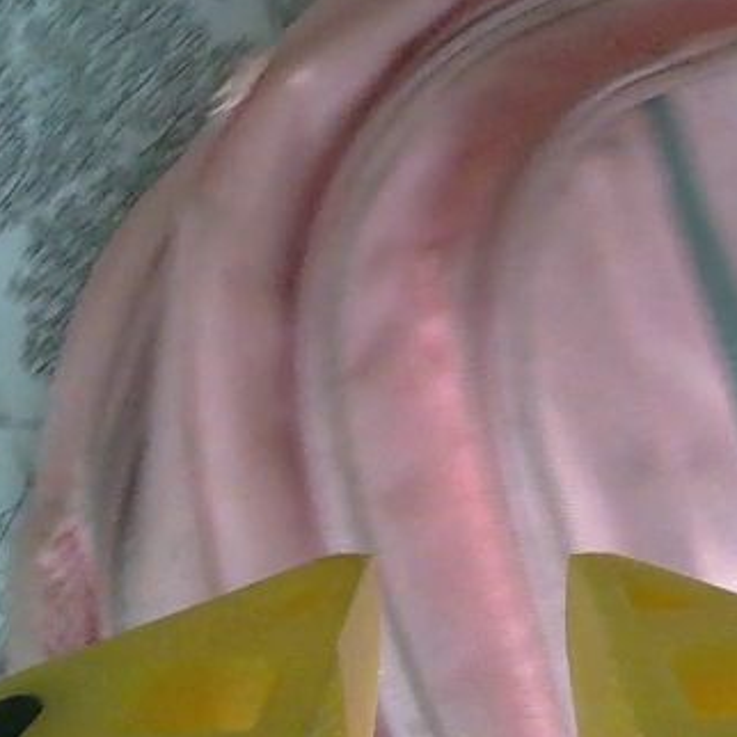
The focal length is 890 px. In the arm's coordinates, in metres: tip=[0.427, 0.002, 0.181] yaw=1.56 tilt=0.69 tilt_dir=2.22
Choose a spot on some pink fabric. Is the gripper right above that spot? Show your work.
Pink fabric: at (401, 321)
Where the gripper would land: (228, 438)
Offset right in the picture ≈ 0.031 m
Offset up in the picture ≈ 0.020 m
Picture right, in the arm's axes = (cos(yaw), sin(yaw)) = (cos(1.56), sin(1.56)) = (0.011, 1.000)
Picture up, in the arm's axes = (-sin(yaw), cos(yaw)) = (-1.000, 0.011)
Move = offset right × picture right + offset up × picture up = 0.031 × (0.011, 1.000) + 0.020 × (-1.000, 0.011) = (-0.020, 0.031) m
Goal = tip + move = (0.427, 0.002) + (-0.020, 0.031) = (0.407, 0.033) m
Distance to move = √((-0.020)² + 0.031²) = 0.037 m
Lined up (within 0.02 m)? 0.037 ≥ 0.02, so no
